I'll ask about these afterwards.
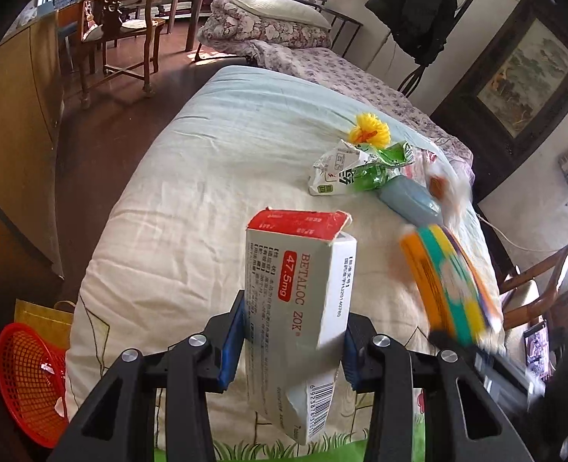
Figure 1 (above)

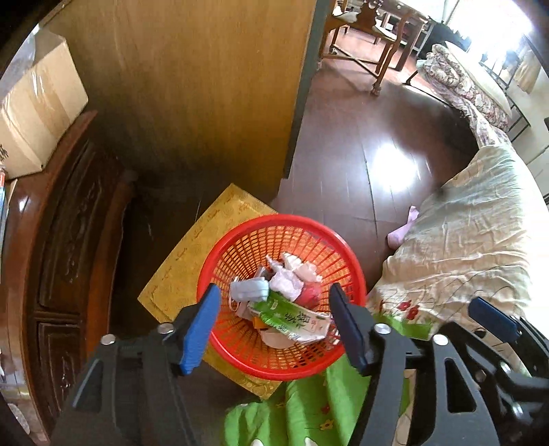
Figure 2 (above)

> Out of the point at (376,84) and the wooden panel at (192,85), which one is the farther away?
Looks like the point at (376,84).
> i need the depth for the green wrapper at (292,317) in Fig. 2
The camera is 0.309 m from the green wrapper at (292,317) in Fig. 2.
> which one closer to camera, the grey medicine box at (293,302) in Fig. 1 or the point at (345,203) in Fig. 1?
Pretty sure it's the grey medicine box at (293,302) in Fig. 1.
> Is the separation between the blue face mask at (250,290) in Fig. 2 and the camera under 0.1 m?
No
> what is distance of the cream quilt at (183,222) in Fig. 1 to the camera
It's roughly 0.158 m from the lens.
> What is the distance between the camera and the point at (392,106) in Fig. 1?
Its depth is about 0.992 m.
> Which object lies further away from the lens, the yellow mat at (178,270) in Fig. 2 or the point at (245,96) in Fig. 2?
My answer is the yellow mat at (178,270) in Fig. 2.
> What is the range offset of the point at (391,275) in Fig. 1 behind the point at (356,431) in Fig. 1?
Just about 0.078 m.
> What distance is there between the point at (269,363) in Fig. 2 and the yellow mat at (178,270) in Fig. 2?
Around 0.282 m.
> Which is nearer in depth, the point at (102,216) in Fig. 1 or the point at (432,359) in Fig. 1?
The point at (432,359) in Fig. 1 is closest.
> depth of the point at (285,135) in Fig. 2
0.425 m.
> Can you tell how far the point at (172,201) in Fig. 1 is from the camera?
About 0.164 m from the camera.
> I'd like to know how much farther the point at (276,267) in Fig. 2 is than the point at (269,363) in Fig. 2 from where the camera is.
Around 0.105 m deeper.
